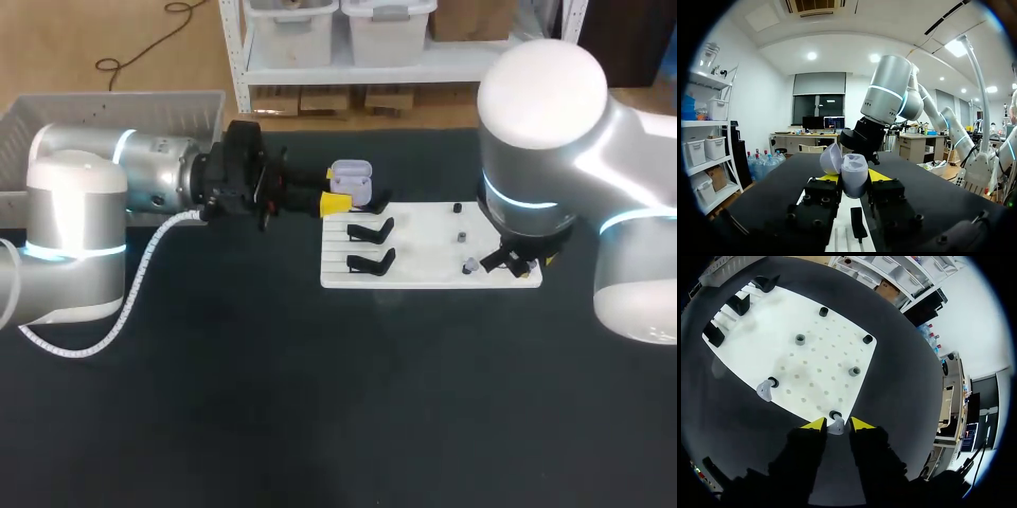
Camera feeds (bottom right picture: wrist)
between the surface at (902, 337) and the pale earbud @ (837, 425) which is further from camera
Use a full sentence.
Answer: Looking at the surface at (902, 337) and the pale earbud @ (837, 425), the one further back is the surface at (902, 337).
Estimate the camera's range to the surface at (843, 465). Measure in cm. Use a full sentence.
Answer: The z-distance from the camera to the surface at (843, 465) is 12.8 cm.
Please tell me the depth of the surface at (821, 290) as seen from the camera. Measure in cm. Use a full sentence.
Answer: From the lens, the surface at (821, 290) is about 16.3 cm away.
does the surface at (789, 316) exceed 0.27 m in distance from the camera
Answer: no
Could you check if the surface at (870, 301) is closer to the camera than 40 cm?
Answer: yes
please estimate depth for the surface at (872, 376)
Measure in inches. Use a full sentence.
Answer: The range from the camera to the surface at (872, 376) is 6.6 in.
